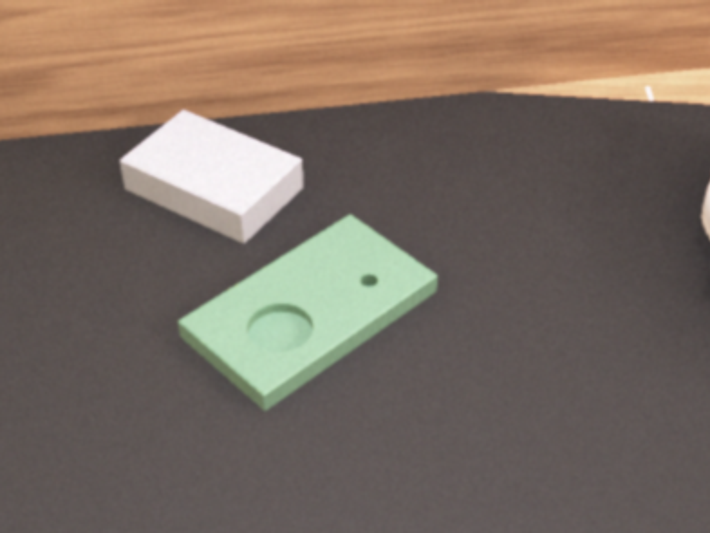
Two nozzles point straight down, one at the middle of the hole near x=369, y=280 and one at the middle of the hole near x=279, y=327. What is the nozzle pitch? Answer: 4 cm
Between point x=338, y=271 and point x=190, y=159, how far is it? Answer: 8 cm
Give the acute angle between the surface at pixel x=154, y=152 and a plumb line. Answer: 90°
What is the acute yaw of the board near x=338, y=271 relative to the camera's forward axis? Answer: 47°
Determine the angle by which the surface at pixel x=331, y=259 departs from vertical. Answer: 90°
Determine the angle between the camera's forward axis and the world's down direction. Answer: 46°
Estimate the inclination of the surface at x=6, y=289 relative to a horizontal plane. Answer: 0°
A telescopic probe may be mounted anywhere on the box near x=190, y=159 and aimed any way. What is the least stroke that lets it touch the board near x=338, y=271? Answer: 2 cm
